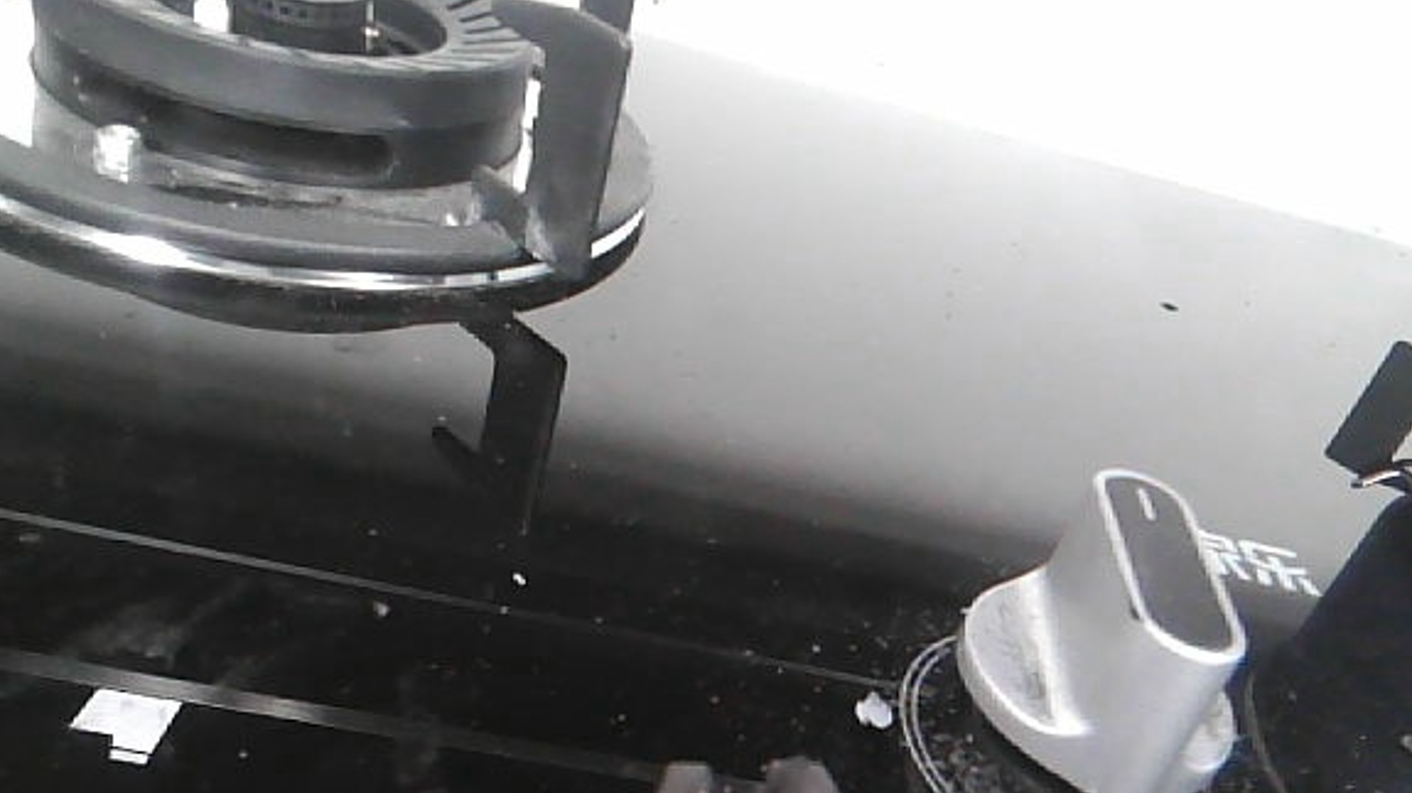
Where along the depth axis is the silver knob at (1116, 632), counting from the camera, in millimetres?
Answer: The depth of the silver knob at (1116, 632) is 164 millimetres.
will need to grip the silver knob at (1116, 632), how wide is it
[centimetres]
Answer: For the silver knob at (1116, 632), the width is 3.8 centimetres.
